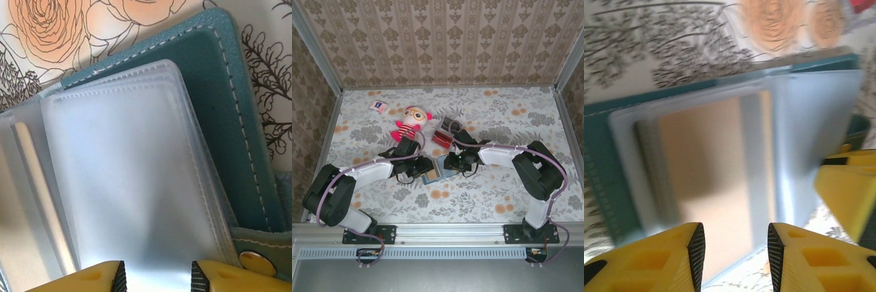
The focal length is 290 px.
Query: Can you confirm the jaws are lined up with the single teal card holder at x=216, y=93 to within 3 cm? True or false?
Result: False
